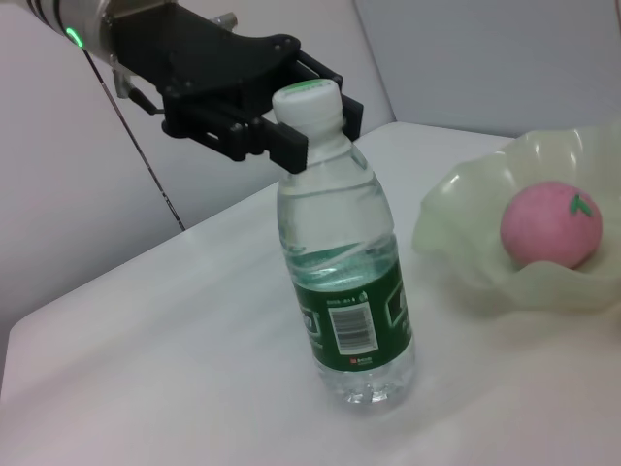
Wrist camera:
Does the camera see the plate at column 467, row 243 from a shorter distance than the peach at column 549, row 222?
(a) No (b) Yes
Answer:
a
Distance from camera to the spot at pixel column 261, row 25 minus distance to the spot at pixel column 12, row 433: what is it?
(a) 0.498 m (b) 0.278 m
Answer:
b
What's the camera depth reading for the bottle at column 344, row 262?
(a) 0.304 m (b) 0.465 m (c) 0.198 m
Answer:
a
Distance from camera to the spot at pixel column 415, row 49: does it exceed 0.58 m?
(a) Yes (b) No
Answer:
a
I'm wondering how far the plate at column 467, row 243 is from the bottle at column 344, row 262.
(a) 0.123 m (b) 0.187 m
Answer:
b
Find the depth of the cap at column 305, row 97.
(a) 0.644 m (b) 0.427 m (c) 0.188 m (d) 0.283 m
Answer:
d
